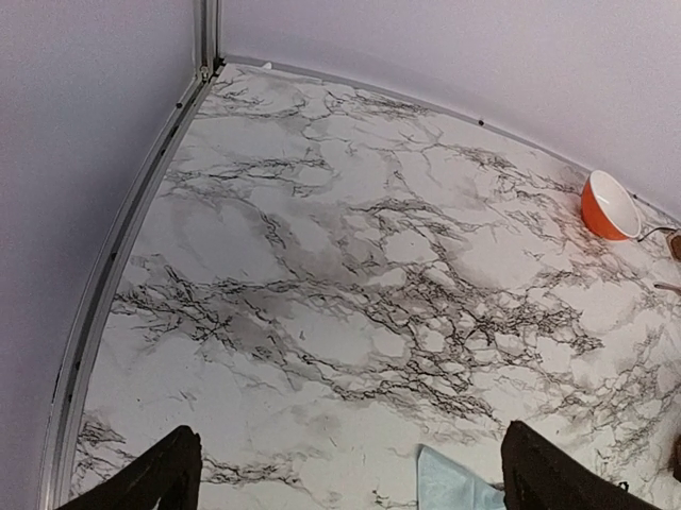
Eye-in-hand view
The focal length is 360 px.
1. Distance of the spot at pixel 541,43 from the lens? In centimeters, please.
I'd say 38.9 cm.
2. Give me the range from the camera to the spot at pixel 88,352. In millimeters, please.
251 mm, roughly.
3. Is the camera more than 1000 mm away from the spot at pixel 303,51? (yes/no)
No
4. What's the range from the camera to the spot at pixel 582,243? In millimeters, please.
About 443 mm from the camera.
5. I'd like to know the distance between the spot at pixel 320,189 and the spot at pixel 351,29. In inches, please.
Somewhere around 9.9 in.
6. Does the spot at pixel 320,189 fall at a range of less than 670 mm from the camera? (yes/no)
Yes
